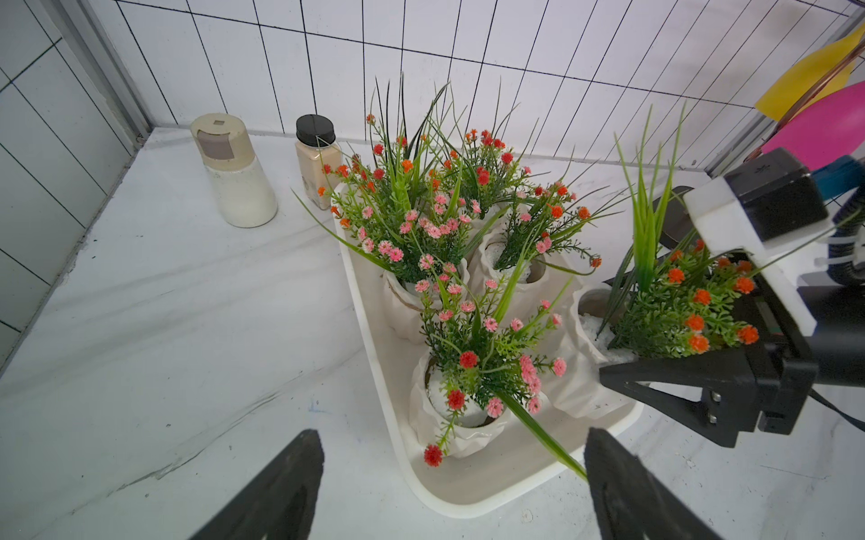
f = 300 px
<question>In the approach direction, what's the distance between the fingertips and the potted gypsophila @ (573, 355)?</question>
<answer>11.8 cm.</answer>
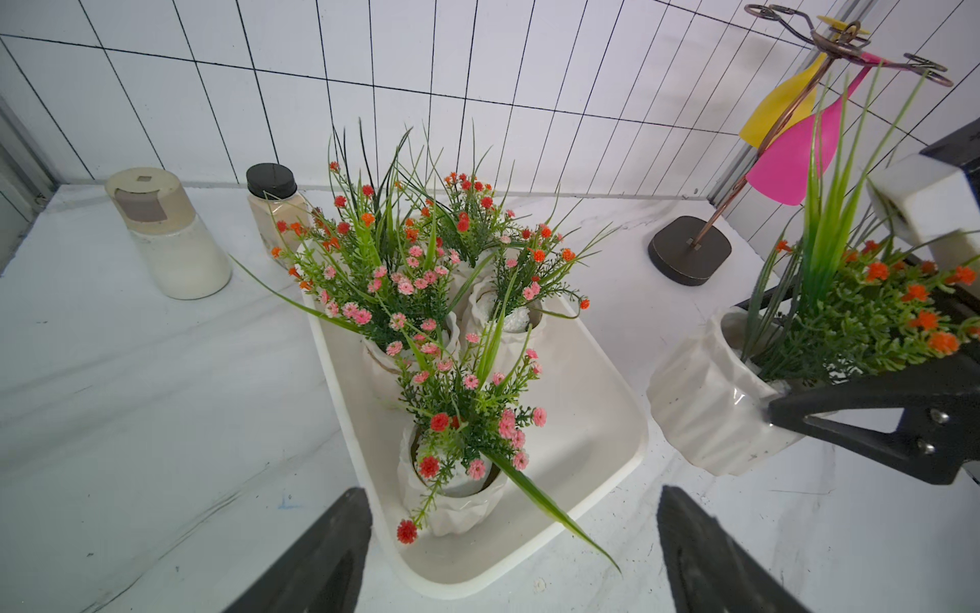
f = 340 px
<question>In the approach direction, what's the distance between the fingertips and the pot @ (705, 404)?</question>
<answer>11.3 cm.</answer>
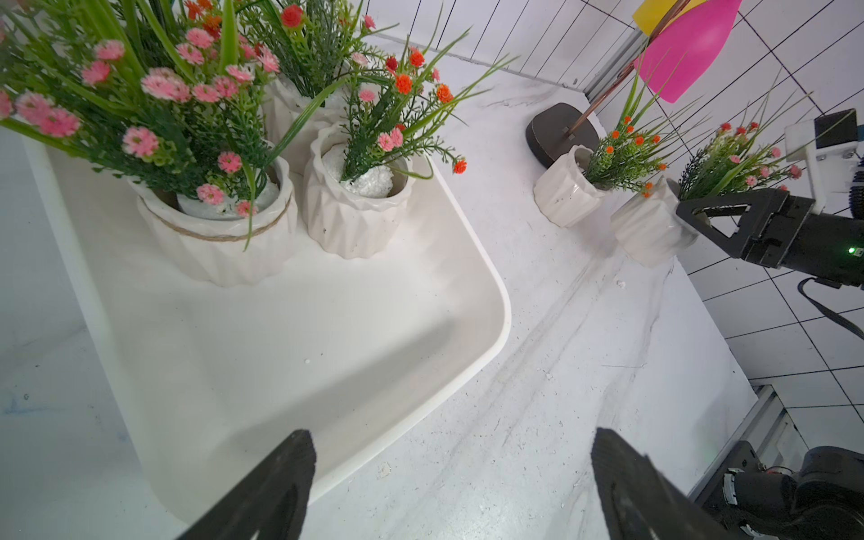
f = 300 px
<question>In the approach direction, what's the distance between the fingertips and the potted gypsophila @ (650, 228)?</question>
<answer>30.4 cm.</answer>
